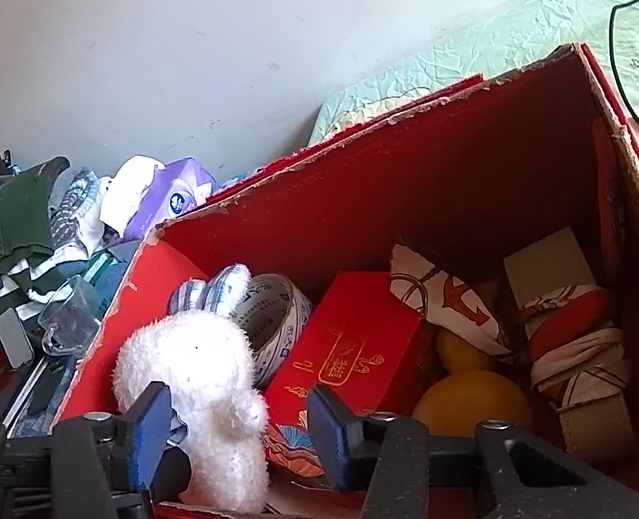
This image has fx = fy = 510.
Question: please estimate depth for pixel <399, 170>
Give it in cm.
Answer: 26 cm

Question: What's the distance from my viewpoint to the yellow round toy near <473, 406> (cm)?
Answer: 20 cm

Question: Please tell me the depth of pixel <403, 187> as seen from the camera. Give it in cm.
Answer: 27 cm

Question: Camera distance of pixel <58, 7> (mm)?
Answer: 611 mm

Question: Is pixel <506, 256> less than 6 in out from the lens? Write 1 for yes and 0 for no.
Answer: 0

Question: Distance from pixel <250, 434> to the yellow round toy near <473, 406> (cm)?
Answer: 10 cm

